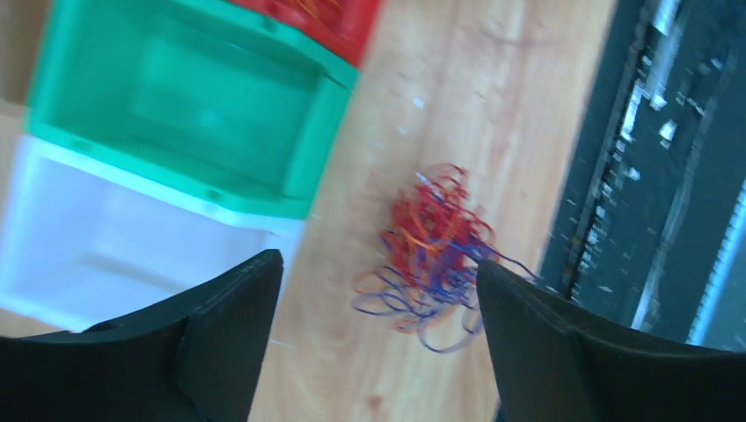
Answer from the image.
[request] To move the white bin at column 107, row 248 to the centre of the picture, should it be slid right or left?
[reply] right
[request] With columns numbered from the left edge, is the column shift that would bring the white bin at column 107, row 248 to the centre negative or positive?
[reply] positive
